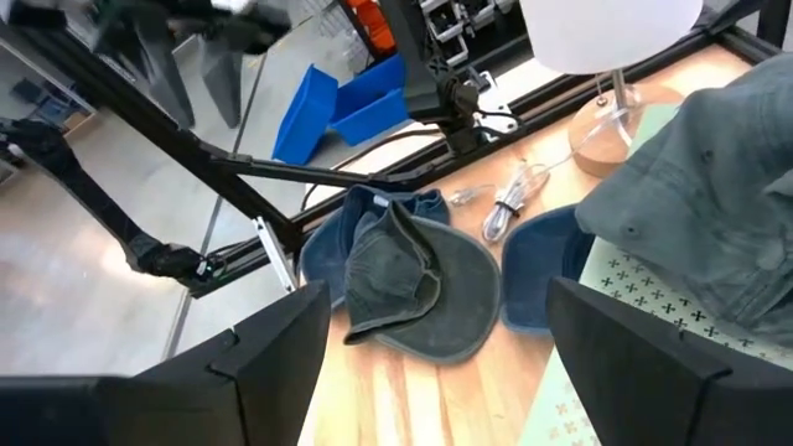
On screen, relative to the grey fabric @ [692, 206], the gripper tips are lower.
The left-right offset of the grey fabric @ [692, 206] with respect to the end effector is 14.6 cm to the right.
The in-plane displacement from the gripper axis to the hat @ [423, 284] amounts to 2.1 cm to the right and 20.0 cm down.
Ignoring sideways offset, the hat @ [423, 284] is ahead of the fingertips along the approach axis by 36.8 cm.
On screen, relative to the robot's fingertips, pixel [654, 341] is lower.
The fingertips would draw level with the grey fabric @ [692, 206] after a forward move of 10.7 cm.
